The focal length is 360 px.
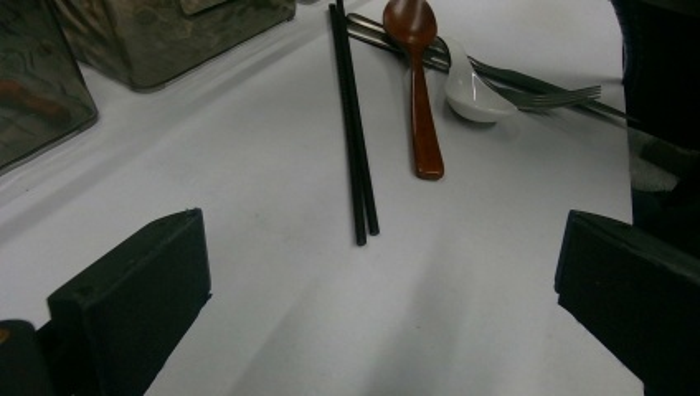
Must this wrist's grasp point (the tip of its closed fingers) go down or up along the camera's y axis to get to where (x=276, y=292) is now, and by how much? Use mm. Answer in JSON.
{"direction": "down", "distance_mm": 29}

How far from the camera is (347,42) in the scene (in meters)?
0.261

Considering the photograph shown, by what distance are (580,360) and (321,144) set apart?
15.0cm

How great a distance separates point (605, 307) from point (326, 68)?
8.55 inches

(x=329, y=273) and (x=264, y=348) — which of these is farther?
(x=329, y=273)

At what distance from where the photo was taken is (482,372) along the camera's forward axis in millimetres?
129

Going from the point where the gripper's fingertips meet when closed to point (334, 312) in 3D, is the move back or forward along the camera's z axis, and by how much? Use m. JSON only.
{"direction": "forward", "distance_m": 0.021}

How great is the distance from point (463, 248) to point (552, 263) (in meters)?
0.043

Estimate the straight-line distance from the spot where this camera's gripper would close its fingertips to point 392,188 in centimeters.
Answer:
6.9

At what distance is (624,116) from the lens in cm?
25.5

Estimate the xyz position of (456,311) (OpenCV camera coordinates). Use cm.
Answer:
(4.2, 4.5, 14.3)

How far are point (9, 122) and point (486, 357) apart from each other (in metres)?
0.209

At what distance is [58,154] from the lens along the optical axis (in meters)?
0.163

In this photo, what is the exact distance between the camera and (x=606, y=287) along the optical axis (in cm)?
6.8

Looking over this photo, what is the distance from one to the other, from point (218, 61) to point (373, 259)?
0.546ft

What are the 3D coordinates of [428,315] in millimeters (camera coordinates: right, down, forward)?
(31, 46, 140)

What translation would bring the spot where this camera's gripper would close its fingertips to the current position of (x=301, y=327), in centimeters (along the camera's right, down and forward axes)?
(-2.7, 3.9, 1.6)

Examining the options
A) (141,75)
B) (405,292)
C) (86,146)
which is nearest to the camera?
(405,292)

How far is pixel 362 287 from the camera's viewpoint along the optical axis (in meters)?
0.143

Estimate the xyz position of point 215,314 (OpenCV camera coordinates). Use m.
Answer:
(-0.048, 0.041, 0.127)

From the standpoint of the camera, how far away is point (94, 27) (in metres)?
0.178

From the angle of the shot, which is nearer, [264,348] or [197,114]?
[264,348]

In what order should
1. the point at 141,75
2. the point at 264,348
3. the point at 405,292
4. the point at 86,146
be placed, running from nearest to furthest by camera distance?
the point at 264,348, the point at 405,292, the point at 86,146, the point at 141,75

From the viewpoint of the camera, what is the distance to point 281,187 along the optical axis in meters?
0.170

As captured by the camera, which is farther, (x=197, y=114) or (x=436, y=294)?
(x=197, y=114)

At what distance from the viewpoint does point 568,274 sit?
76 millimetres

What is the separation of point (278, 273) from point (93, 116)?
126 mm
